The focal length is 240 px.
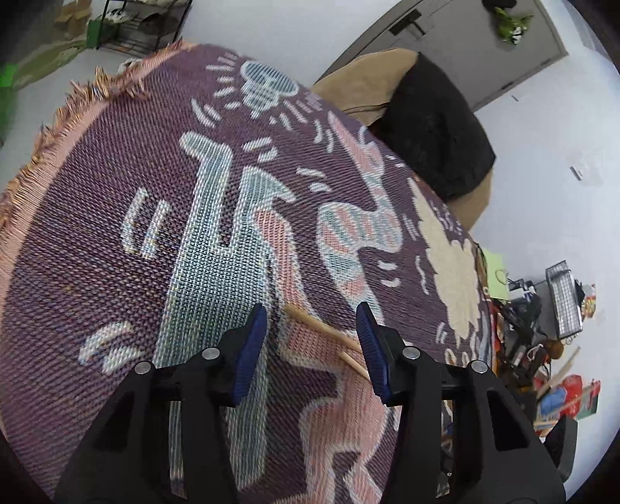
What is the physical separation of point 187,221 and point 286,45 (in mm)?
1477

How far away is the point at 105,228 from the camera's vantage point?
3.66 inches

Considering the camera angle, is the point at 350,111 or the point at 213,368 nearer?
the point at 213,368

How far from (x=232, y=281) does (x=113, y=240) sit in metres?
0.073

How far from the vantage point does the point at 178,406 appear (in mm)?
87

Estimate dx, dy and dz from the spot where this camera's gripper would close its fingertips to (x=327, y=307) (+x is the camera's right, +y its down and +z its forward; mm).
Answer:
(12, 6, 32)

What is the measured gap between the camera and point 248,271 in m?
0.138

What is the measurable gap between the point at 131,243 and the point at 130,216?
1.6 cm

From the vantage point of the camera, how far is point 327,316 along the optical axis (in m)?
0.160

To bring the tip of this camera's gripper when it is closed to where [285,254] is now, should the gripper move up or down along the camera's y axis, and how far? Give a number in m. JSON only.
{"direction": "up", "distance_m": 0.031}

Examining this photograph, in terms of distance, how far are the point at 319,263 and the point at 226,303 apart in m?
0.075

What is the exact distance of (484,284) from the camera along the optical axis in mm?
428

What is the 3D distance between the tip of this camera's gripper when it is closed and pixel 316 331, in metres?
0.028

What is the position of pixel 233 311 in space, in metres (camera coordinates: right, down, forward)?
(-0.042, 0.035, 0.124)

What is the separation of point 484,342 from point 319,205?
0.425 m

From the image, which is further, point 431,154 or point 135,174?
point 431,154

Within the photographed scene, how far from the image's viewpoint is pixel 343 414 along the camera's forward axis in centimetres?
13.7

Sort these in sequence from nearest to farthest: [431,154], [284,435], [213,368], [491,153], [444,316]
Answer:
[213,368] < [284,435] < [444,316] < [431,154] < [491,153]

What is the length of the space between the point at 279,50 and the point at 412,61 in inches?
45.76

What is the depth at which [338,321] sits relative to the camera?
16.4 cm

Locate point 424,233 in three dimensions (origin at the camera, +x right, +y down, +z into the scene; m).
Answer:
(0.158, -0.021, 0.303)

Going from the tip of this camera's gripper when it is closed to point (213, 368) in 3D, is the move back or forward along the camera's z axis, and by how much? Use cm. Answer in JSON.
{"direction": "back", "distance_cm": 6.3}

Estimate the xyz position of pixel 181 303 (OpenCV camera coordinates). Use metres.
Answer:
(-0.066, 0.028, 0.109)

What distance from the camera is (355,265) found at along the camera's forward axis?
19.4 cm

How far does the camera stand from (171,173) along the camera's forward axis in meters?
0.127

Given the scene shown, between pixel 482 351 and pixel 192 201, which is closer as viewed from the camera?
pixel 192 201

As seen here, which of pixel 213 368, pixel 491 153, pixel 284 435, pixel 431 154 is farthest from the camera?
pixel 491 153
